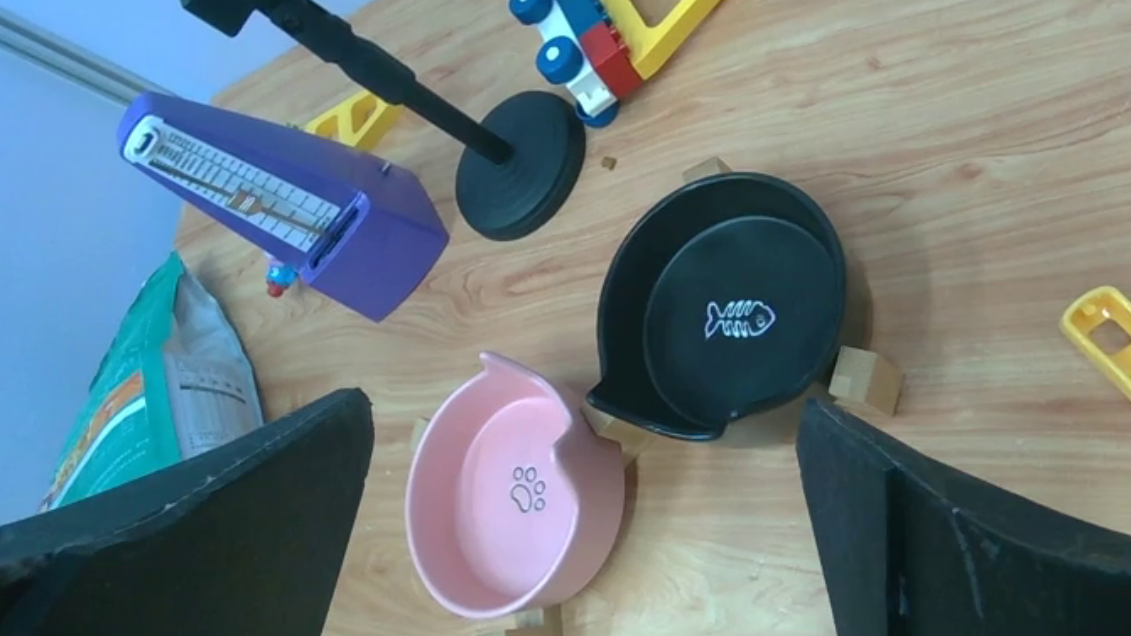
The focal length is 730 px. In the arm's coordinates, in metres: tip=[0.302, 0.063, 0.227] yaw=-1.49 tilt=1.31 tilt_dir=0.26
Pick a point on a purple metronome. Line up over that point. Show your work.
Purple metronome: at (326, 206)
Spot straight below the gripper: (879, 513)
Offset right in the image ≈ -0.316 m
Offset up in the image ≈ 0.217 m
Image right, in the arm's axes = (cos(yaw), sin(yaw)) = (cos(-1.49), sin(-1.49)) = (0.081, -0.997)
Image up, in the arm's axes = (-sin(yaw), cos(yaw)) = (0.997, 0.081)
Move = offset right × image right + offset up × image up = -0.316 × (0.081, -0.997) + 0.217 × (0.997, 0.081) = (0.191, 0.333) m
Target = tip + move = (0.302, 0.063) + (0.191, 0.333) = (0.493, 0.396) m
Length of the move = √(0.191² + 0.333²) = 0.384 m
Lined up before moving (within 0.02 m)? 0.384 ≥ 0.02, so no
